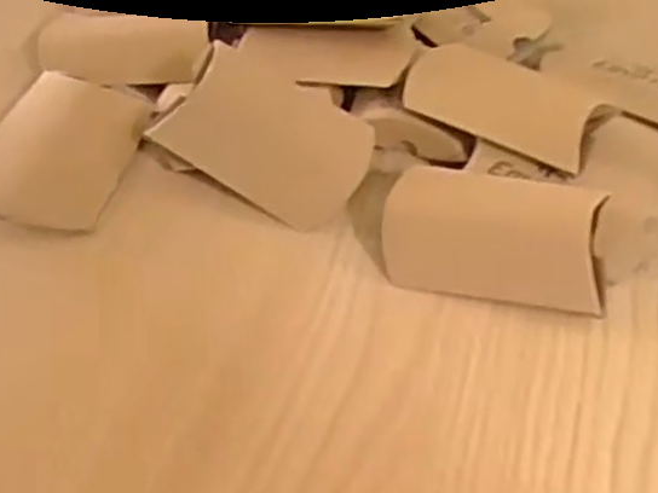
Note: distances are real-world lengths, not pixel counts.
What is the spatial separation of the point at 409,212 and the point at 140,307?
114mm

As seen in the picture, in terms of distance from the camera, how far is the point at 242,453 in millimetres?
304

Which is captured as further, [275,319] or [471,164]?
[471,164]

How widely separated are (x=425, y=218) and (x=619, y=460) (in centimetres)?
11.9

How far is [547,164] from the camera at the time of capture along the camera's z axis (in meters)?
0.388

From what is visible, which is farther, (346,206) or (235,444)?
(346,206)

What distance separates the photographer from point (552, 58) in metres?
0.456

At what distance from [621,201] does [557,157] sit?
3.2 centimetres

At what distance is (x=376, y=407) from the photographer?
32.2 centimetres

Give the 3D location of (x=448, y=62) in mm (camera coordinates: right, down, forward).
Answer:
(55, -85, 426)

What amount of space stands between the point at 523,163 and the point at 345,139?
0.250 ft

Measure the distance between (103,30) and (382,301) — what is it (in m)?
0.201

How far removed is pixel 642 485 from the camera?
12.20 inches

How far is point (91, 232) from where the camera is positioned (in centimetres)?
36.5

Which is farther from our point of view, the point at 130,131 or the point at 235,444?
the point at 130,131

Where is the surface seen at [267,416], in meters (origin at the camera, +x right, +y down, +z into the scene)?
(-0.021, 0.058, 0.315)

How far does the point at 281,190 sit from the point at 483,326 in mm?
102

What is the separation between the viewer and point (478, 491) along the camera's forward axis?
303 mm

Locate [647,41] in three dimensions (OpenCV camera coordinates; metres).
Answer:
(0.166, -0.107, 0.483)

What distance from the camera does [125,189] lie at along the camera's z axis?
0.381 metres

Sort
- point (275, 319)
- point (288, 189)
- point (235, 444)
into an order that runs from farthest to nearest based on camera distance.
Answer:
point (288, 189) > point (275, 319) > point (235, 444)

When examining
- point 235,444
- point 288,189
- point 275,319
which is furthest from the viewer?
point 288,189

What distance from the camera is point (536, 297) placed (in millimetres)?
356
